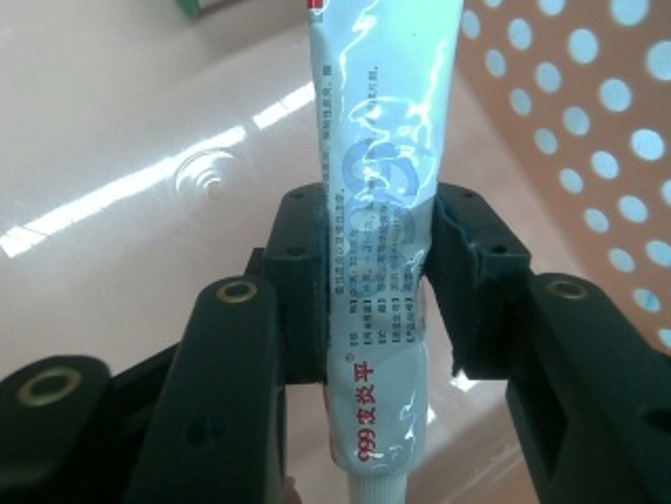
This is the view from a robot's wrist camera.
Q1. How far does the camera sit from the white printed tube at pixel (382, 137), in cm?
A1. Roughly 8.4 centimetres.

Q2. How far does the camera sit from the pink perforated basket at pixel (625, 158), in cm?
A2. Roughly 12.0 centimetres.

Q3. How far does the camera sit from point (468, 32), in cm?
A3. Roughly 14.8 centimetres.

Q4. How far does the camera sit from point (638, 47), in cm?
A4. Roughly 10.1 centimetres.

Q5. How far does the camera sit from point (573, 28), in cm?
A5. Roughly 11.4 centimetres.

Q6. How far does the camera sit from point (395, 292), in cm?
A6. Roughly 9.4 centimetres.

